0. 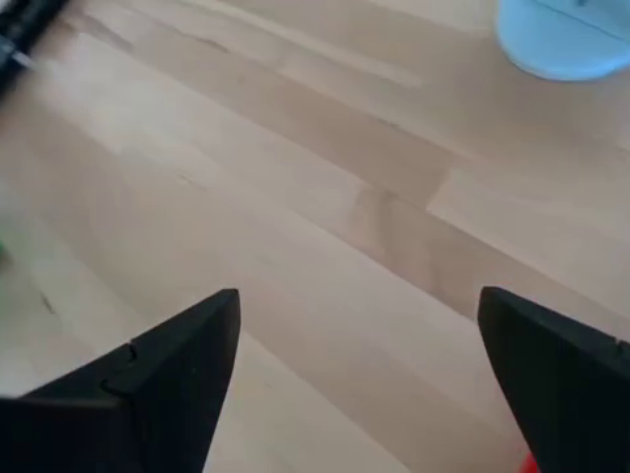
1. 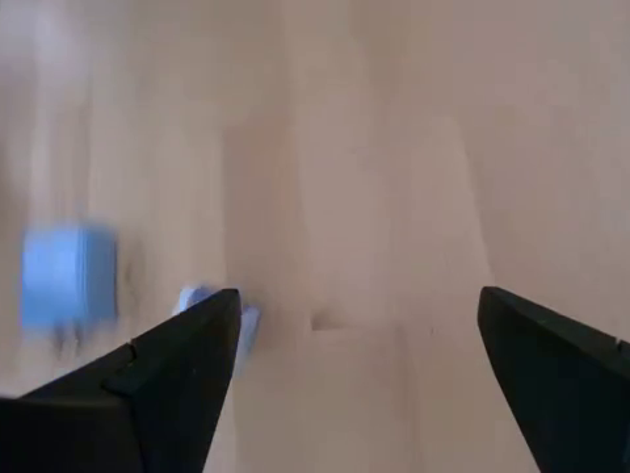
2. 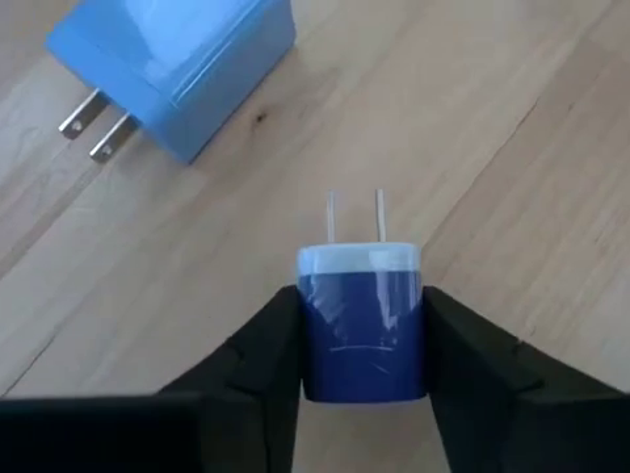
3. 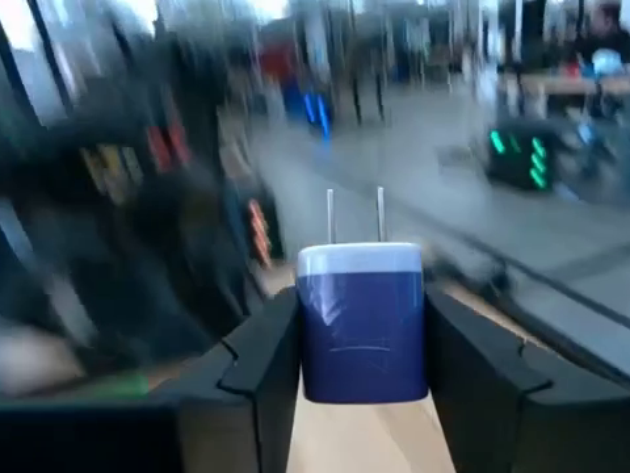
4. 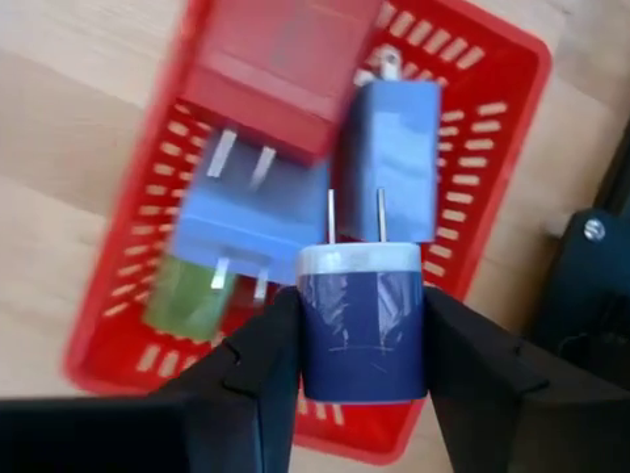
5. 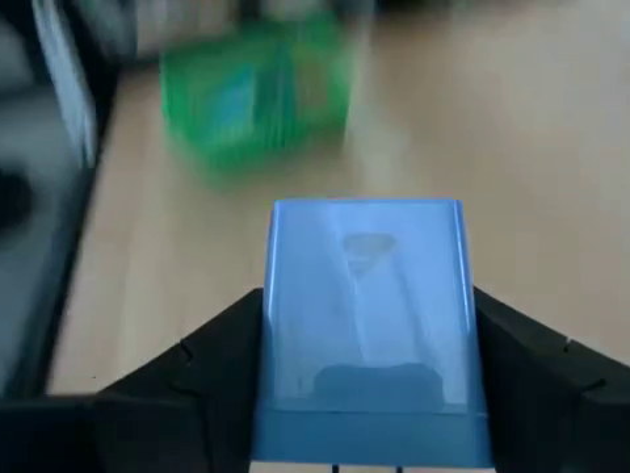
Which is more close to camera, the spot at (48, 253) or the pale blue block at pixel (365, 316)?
pale blue block at pixel (365, 316)
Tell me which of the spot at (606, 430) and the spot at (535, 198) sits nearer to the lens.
spot at (606, 430)
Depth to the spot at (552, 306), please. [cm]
22.5
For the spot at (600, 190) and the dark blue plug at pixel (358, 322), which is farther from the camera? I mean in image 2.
spot at (600, 190)
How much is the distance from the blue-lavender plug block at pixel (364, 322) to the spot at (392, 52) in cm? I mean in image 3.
467.3
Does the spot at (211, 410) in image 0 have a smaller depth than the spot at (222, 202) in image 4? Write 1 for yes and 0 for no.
1
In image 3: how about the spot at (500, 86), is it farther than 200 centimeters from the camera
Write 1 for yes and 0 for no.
1
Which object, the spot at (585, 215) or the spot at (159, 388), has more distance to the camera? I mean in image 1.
spot at (585, 215)
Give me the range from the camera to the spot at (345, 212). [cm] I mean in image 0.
31.1
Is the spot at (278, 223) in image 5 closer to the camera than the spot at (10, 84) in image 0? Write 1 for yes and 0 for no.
1
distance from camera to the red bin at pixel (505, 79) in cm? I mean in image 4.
14.4
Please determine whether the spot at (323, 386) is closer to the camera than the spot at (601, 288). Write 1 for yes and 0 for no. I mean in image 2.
1
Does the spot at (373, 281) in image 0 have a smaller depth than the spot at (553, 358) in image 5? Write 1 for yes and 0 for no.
0
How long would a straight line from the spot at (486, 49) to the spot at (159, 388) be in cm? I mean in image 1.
24.0
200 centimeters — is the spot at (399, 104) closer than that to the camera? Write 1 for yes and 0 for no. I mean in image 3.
0
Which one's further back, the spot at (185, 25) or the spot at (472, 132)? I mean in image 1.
spot at (185, 25)
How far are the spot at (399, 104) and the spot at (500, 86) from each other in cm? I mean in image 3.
116.9
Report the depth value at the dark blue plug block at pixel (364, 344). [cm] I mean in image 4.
8.9
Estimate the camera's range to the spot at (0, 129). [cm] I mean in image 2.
14.2
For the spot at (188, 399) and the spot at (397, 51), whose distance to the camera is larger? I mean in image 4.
spot at (397, 51)
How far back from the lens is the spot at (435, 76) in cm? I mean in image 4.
16.8
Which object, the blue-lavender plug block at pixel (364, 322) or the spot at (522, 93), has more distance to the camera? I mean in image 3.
spot at (522, 93)
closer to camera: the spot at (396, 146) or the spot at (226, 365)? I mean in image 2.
spot at (226, 365)
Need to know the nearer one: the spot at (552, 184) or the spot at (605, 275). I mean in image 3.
spot at (605, 275)
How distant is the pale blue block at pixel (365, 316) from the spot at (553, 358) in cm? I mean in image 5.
3.3
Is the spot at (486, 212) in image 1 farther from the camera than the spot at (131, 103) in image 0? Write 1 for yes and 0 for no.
0
